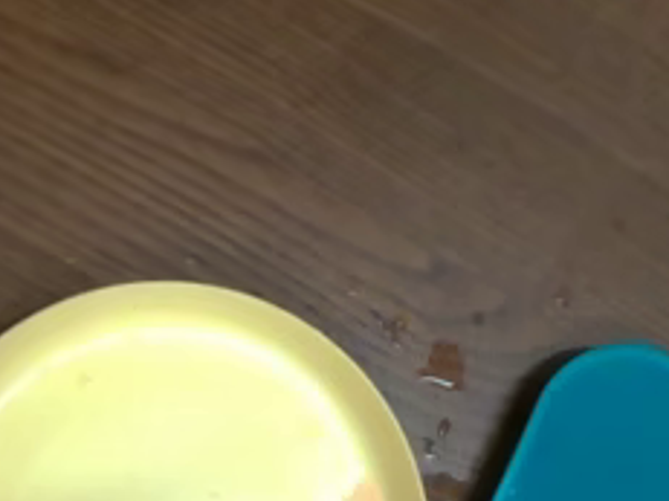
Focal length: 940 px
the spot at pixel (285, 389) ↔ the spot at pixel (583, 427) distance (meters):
0.128
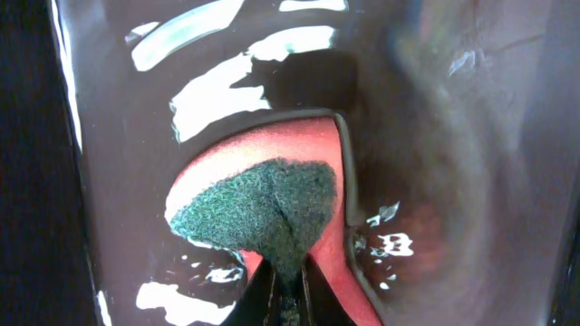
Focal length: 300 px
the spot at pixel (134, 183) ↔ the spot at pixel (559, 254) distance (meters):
0.148
